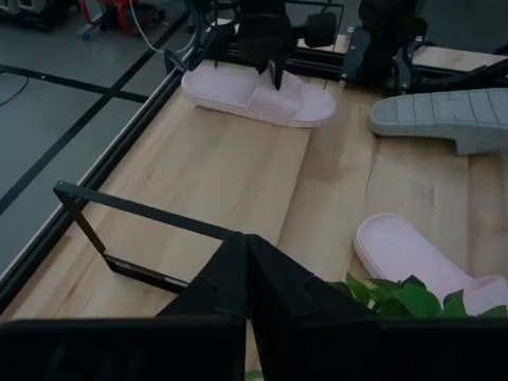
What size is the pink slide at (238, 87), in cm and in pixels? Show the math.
Physical size ~ 25.4 cm
Edges: (184, 75), (332, 110)
Apparent size = sqrt((332 - 184)**2 + (110 - 75)**2) = 152 px
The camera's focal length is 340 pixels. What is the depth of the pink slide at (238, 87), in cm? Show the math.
Distance from the camera = focal length * physical size / apparent size = 340 * 25.4 / 152 = 56.8 cm
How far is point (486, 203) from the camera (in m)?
0.482
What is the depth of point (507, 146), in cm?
50.3
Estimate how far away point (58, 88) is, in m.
2.289
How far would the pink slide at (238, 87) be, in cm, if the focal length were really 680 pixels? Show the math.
Distance from the camera = focal length * physical size / apparent size = 680 * 25.4 / 152 = 113.6 cm
